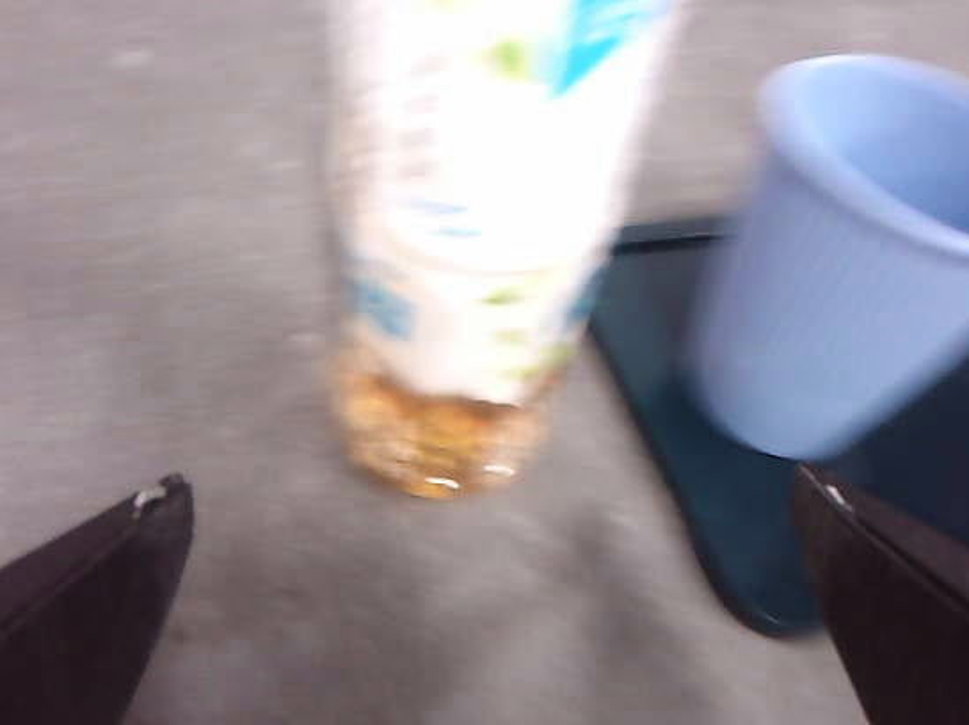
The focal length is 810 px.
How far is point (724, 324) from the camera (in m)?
0.255
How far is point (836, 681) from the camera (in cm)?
22.7
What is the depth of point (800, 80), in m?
0.230
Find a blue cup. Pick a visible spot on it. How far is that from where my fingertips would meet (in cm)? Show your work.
Where the fingertips would meet: at (501, 493), depth ≈ 12.3 cm
Blue cup: at (891, 244), depth ≈ 19.4 cm
Forward = object depth − fingertip depth = 19.4 − 12.3 = 7.1 cm
Right of the fingertips ≈ 9.4 cm
Down from the fingertips ≈ -4.3 cm
Straight-line distance = √(forward² + right² + down²) = √(7.1² + 9.4² + (-4.3)²) = 12.5 cm
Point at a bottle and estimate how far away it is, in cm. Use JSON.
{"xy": [507, 4], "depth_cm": 12.8}
